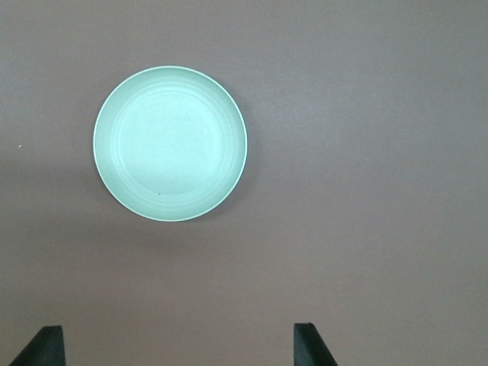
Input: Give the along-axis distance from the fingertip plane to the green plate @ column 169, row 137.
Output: approx. 436 mm
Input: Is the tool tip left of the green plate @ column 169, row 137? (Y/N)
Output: N
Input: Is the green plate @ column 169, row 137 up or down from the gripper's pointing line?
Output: up
